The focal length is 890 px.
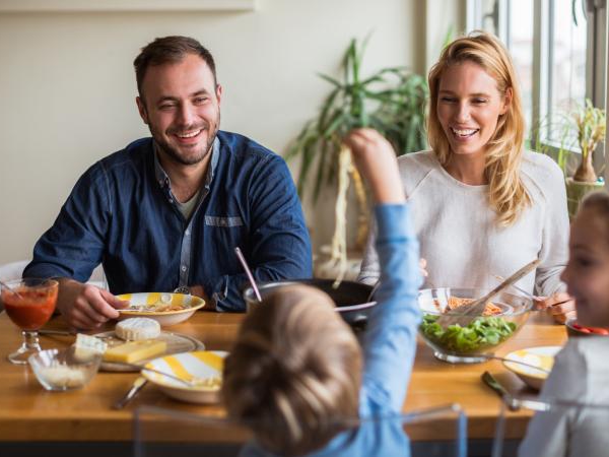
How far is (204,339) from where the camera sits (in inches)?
71.9

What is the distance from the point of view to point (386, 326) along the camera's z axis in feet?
4.05

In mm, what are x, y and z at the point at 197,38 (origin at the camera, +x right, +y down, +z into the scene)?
(-649, -1153, 5366)

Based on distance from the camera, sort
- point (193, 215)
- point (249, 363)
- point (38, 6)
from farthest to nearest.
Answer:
point (38, 6) > point (193, 215) > point (249, 363)

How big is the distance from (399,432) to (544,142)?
10.4 ft

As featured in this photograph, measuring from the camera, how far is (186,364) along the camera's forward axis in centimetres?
158

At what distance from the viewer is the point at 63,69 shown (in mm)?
5364

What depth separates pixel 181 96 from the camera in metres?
2.42

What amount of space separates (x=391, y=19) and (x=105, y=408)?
4343 millimetres

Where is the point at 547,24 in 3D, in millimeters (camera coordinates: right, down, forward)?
(1164, -974, 4245)

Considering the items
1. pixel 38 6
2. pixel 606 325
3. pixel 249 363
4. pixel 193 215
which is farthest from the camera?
pixel 38 6

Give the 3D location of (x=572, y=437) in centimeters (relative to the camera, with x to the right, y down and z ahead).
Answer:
(34, 27, 113)

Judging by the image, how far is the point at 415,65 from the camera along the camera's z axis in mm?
5459

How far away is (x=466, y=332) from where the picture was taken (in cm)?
165

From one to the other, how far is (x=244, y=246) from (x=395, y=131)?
9.77 ft

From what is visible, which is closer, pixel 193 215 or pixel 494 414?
pixel 494 414

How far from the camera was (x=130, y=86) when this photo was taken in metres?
5.41

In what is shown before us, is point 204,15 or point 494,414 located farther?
point 204,15

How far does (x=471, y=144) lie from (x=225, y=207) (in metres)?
0.69

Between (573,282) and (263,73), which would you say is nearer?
(573,282)

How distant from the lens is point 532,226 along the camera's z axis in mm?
2417

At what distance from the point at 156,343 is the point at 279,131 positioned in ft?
12.6

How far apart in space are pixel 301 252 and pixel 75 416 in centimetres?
111
